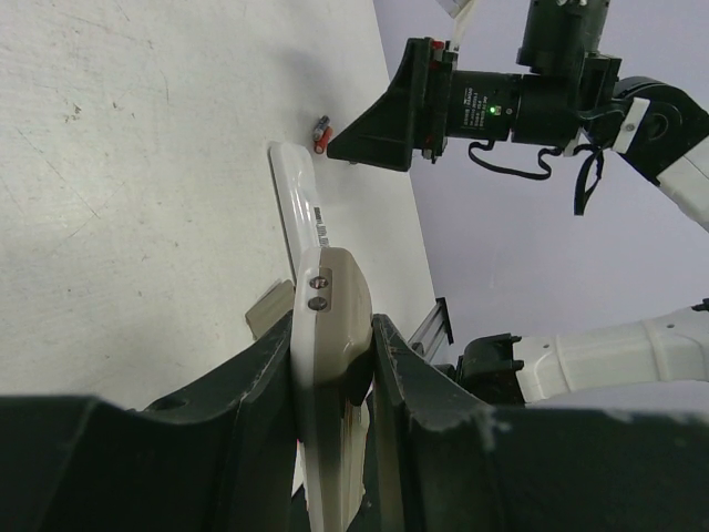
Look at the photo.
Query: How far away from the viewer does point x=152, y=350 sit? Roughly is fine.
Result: approx. 22 cm
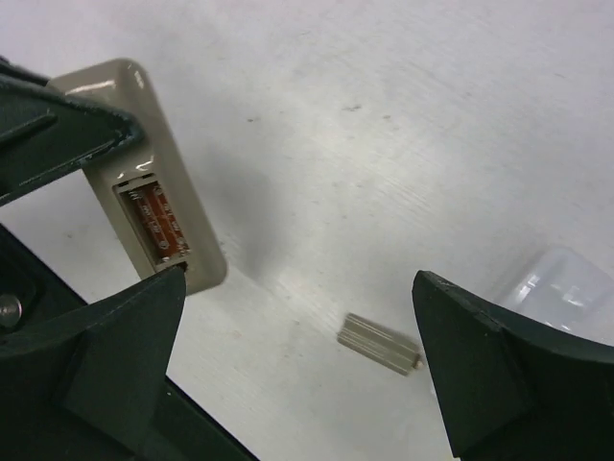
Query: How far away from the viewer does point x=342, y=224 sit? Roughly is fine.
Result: approx. 28 cm
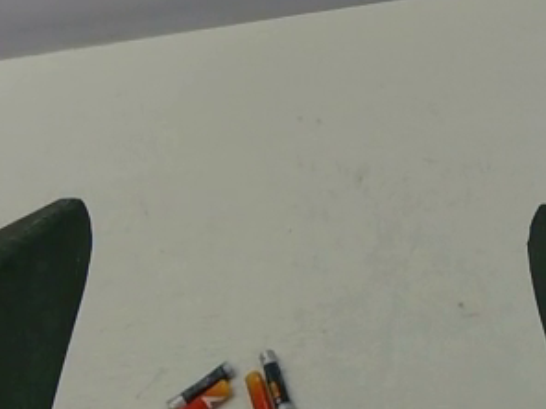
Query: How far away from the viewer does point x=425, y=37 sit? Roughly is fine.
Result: approx. 65 cm
